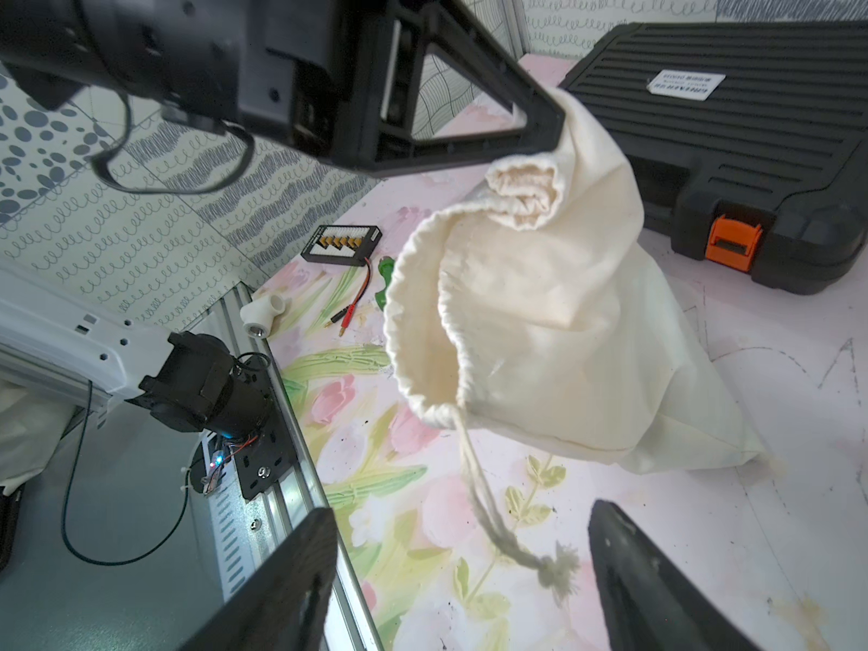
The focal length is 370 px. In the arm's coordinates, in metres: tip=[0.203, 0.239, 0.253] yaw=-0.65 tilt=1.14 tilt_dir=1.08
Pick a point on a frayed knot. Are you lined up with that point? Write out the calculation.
Frayed knot: pixel (556, 567)
Where the gripper would land, going straight down: (566, 584)
Offset right in the image ≈ -0.006 m
Offset up in the image ≈ 0.011 m
Image right, in the arm's axes = (cos(yaw), sin(yaw)) = (cos(-0.65), sin(-0.65)) = (0.796, -0.605)
Image up, in the arm's axes = (-sin(yaw), cos(yaw)) = (0.605, 0.796)
Move = offset right × image right + offset up × image up = -0.006 × (0.796, -0.605) + 0.011 × (0.605, 0.796) = (0.002, 0.012) m
New position = tip + move = (0.203, 0.239) + (0.002, 0.012) = (0.205, 0.251) m
Distance to move = √(0.002² + 0.012²) = 0.012 m
Lined up (within 0.02 m)? 0.012 < 0.02, so yes
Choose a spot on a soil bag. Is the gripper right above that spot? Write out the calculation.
Soil bag: pixel (535, 316)
Where the gripper would land, going straight down: (566, 584)
Offset right in the image ≈ 0.024 m (measured in the arm's xy plane; from this camera angle, the point appears left of the landing spot)
Offset up in the image ≈ 0.075 m
Image right, in the arm's axes = (cos(yaw), sin(yaw)) = (cos(-0.65), sin(-0.65)) = (0.796, -0.605)
Image up, in the arm's axes = (-sin(yaw), cos(yaw)) = (0.605, 0.796)
Move = offset right × image right + offset up × image up = 0.024 × (0.796, -0.605) + 0.075 × (0.605, 0.796) = (0.064, 0.045) m
New position = tip + move = (0.203, 0.239) + (0.064, 0.045) = (0.267, 0.284) m
Distance to move = √(0.064² + 0.045²) = 0.078 m
Lined up (within 0.02 m)? 0.078 ≥ 0.02, so no
